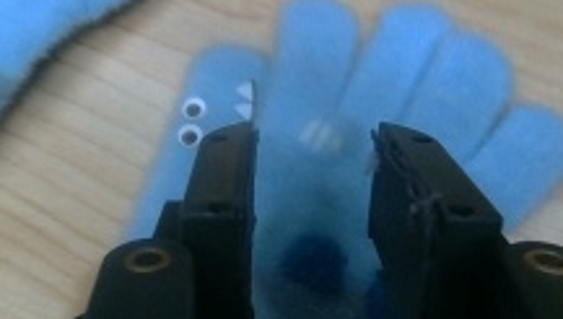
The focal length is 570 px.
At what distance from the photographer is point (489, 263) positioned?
0.07m

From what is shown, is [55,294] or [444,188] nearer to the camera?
[444,188]

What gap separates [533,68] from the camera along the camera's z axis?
0.14m

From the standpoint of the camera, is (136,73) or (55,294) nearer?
(55,294)

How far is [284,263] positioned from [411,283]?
2.8cm

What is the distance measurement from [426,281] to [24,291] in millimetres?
89

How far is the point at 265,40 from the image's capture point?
145 millimetres

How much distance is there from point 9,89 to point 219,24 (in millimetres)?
54

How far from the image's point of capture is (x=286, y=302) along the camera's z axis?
9.7 cm

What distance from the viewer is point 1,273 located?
0.12 meters

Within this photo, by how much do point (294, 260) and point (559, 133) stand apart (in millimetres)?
76

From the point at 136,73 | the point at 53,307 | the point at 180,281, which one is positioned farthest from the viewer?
the point at 136,73

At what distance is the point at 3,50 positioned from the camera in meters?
0.13

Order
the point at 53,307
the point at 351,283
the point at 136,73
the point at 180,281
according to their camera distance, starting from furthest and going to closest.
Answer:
the point at 136,73, the point at 53,307, the point at 351,283, the point at 180,281

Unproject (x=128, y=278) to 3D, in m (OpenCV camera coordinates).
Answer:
(-0.018, 0.014, 0.066)

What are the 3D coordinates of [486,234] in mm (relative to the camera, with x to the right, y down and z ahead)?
(26, 10, 73)

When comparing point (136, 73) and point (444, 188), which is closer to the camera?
point (444, 188)

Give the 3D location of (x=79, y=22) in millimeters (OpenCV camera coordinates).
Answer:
(-50, -34, 137)

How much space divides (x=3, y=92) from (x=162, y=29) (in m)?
0.04

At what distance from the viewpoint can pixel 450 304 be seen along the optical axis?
75 mm

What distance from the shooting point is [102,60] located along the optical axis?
14.2 centimetres

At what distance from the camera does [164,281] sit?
0.217 feet
